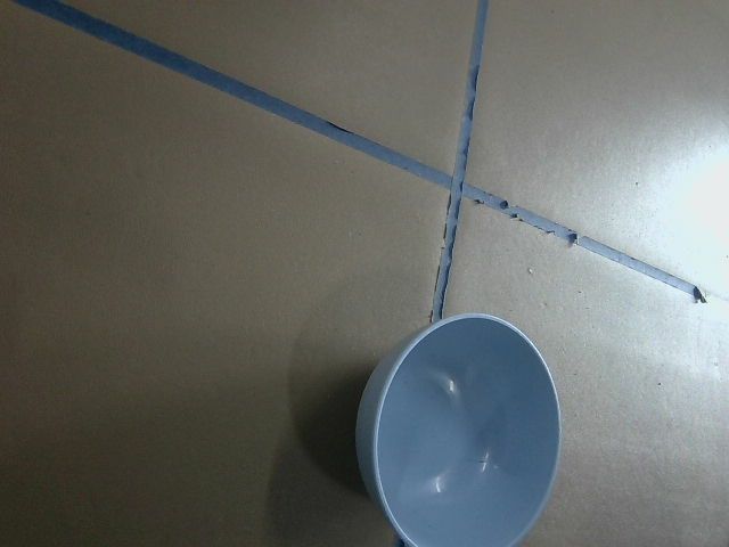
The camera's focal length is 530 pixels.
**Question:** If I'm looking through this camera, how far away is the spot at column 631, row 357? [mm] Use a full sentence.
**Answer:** The spot at column 631, row 357 is at a depth of 454mm.

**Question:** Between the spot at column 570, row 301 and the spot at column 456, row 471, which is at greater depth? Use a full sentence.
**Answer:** Between the spot at column 570, row 301 and the spot at column 456, row 471, the object deeper in the scene is the spot at column 570, row 301.

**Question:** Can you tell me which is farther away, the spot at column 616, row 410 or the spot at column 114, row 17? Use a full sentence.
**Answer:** Depth comparison of the spot at column 616, row 410 and the spot at column 114, row 17: the farther is the spot at column 616, row 410.

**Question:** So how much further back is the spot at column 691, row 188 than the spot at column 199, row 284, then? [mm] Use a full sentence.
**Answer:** From the camera, the spot at column 691, row 188 is more distant than the spot at column 199, row 284 by 249mm.

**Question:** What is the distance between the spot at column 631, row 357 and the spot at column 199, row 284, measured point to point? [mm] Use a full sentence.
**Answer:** The direct distance between the spot at column 631, row 357 and the spot at column 199, row 284 works out to 367mm.

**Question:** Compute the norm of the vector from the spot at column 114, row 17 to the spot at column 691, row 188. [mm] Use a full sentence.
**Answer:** Taking depth into account, the spot at column 114, row 17 and the spot at column 691, row 188 are 524mm apart.

